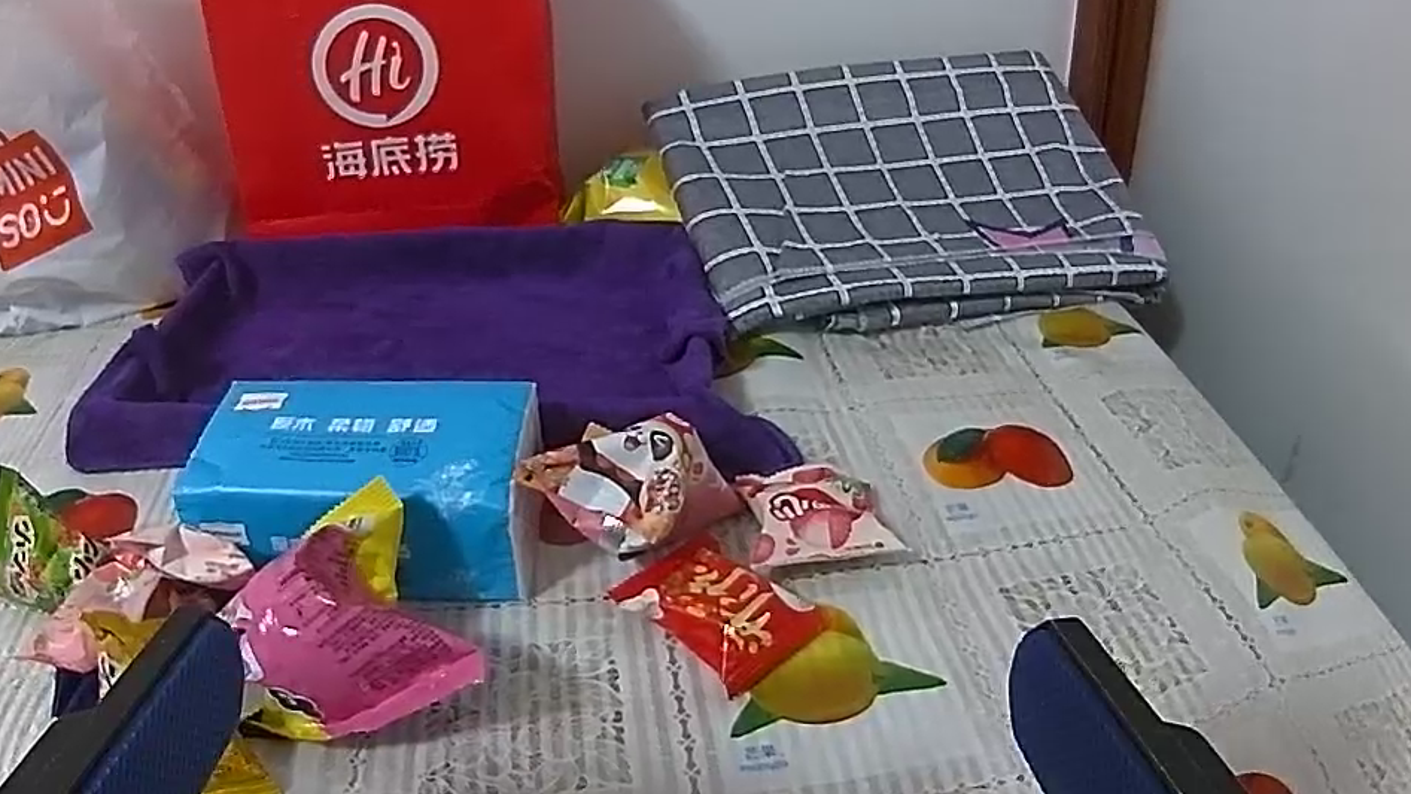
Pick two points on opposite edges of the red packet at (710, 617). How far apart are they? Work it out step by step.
Actual size ≈ 4.0 cm
Edge pixels: (687, 647), (750, 569)
Size in pixels = sqrt((750 - 687)^2 + (647 - 569)^2) = 100 px
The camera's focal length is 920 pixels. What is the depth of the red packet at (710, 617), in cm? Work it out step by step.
Distance = focal length * actual size / size in pixels = 920 * 4.0 / 100 = 36.8 cm
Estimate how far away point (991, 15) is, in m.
0.689
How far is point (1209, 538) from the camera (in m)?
0.377
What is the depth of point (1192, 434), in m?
0.449
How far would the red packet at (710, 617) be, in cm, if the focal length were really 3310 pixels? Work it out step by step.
Distance = focal length * actual size / size in pixels = 3310 * 4.0 / 100 = 132.4 cm
